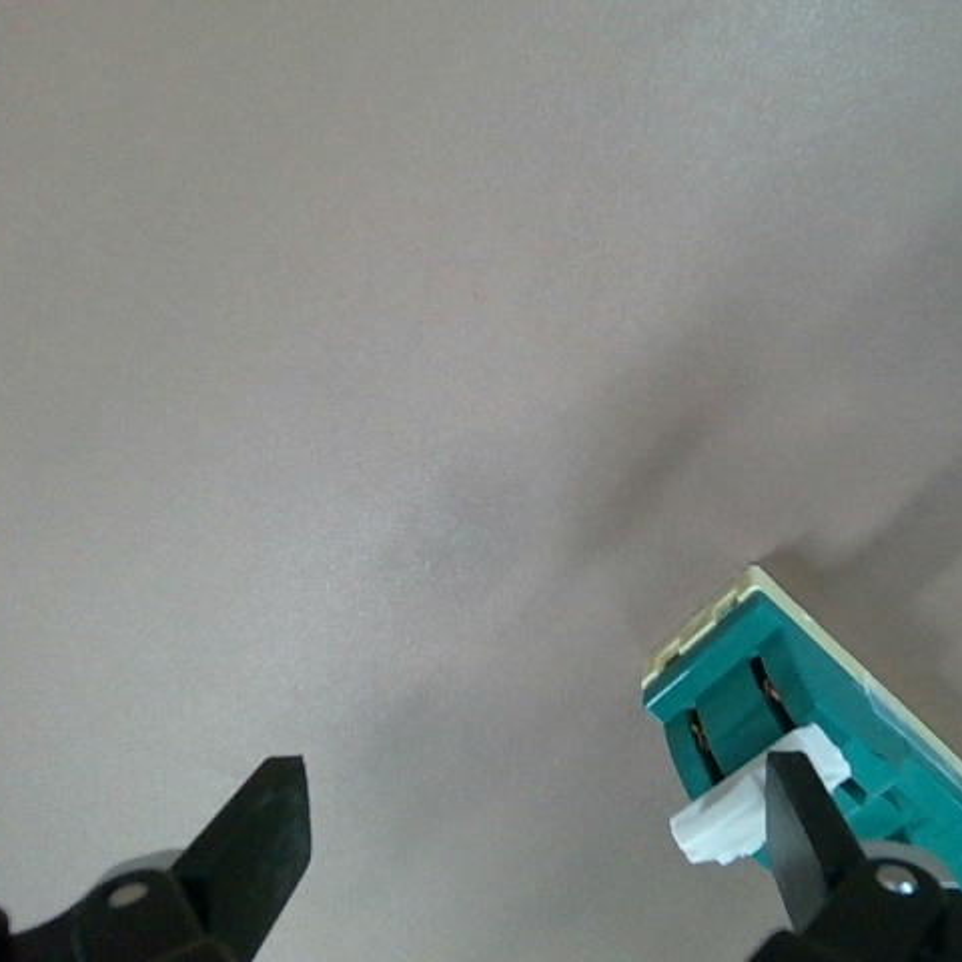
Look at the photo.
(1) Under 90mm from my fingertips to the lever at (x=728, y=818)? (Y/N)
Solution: Y.
